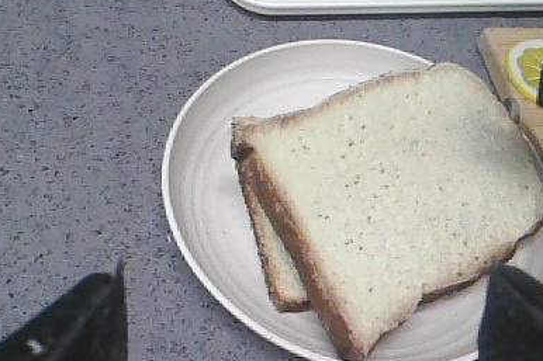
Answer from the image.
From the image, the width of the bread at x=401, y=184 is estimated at 14.7 centimetres.
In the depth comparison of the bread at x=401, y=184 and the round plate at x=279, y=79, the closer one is the bread.
